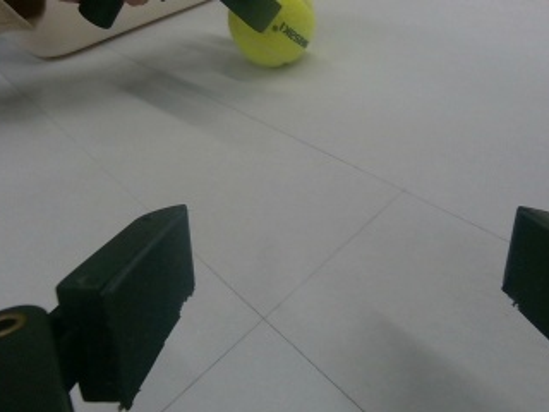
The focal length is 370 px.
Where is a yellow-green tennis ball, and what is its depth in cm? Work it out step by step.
Position in the image: (275, 47)
Endpoints: (238, 43), (315, 24)
Apparent size = sqrt((315 - 238)^2 + (43 - 24)^2) = 79 px
Actual size: about 5.9 cm
Distance from the camera = focal length * actual size / apparent size = 370 * 5.9 / 79 = 27.6 cm
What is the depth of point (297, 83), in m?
0.280
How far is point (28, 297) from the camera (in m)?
0.162
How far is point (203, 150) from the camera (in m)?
0.231
